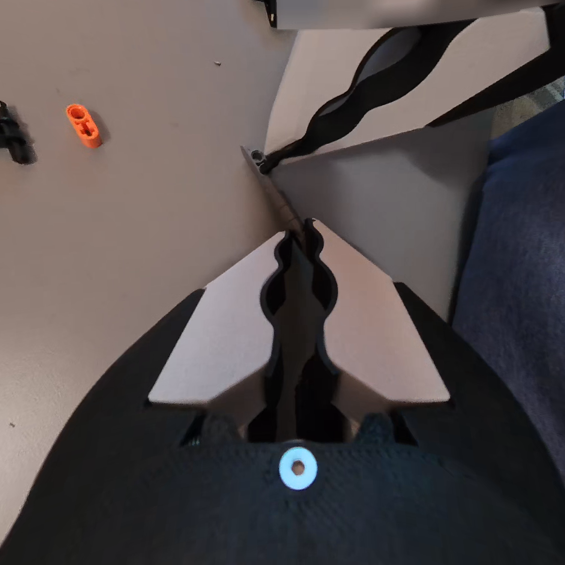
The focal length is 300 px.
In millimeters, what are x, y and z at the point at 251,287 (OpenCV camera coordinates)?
(-9, 1, 95)

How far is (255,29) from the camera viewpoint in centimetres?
16.3

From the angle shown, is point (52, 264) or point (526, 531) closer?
point (526, 531)

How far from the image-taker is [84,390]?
0.125m

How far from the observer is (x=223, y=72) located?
15.4 cm

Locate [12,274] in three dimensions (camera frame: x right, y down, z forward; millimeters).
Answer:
(-100, -4, 119)

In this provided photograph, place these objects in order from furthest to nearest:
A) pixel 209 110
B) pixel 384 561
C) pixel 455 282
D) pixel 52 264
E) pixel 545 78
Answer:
pixel 455 282, pixel 209 110, pixel 52 264, pixel 545 78, pixel 384 561

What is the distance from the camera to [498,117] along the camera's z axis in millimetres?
244

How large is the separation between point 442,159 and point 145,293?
21.5cm

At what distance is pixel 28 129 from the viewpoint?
0.123m

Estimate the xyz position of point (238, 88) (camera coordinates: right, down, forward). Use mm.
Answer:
(-24, -105, 157)

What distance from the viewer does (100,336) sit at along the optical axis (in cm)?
12.8

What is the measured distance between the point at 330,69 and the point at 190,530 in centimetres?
11.7

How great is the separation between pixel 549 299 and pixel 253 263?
0.151 metres

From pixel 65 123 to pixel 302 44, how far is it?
10.5 centimetres

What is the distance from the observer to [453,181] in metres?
0.213

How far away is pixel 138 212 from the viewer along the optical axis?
136 millimetres

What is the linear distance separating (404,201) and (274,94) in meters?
0.105

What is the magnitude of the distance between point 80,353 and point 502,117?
34.7cm

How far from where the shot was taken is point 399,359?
72 mm

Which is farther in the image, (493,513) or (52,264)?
(52,264)

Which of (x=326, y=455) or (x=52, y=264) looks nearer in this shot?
(x=326, y=455)

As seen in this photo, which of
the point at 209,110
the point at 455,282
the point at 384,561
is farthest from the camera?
the point at 455,282
